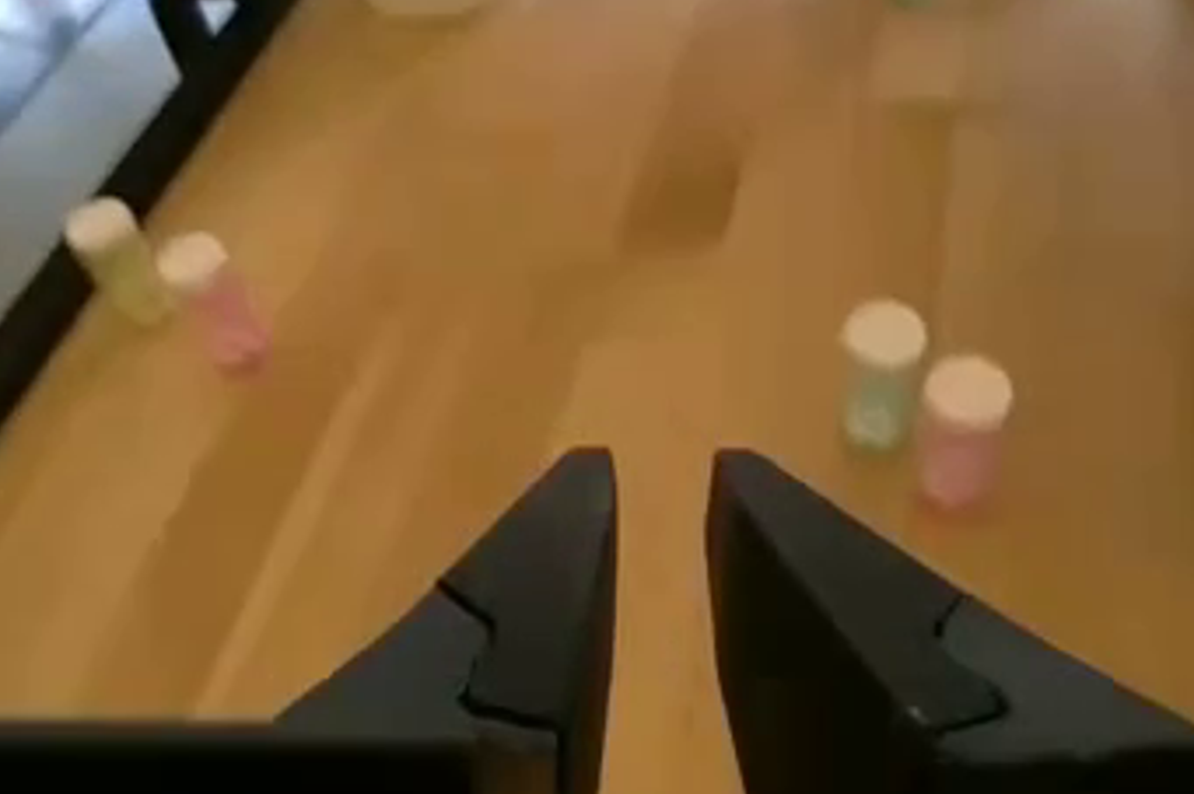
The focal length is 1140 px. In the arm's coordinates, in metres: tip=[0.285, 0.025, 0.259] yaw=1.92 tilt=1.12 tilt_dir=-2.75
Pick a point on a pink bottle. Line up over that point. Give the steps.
Pink bottle: at (190, 260)
Where the gripper would land: below the picture
Offset right in the picture ≈ -0.183 m
Offset up in the picture ≈ 0.271 m
Picture right, in the arm's axes = (cos(yaw), sin(yaw)) = (cos(1.92), sin(1.92)) = (-0.342, 0.940)
Picture up, in the arm's axes = (-sin(yaw), cos(yaw)) = (-0.940, -0.342)
Move = offset right × picture right + offset up × picture up = -0.183 × (-0.342, 0.940) + 0.271 × (-0.940, -0.342) = (-0.192, -0.265) m
Goal = tip + move = (0.285, 0.025) + (-0.192, -0.265) = (0.093, -0.240) m
Length of the move = √((-0.192)² + (-0.265)²) = 0.327 m
Lined up already (within 0.02 m)? 0.327 ≥ 0.02, so no
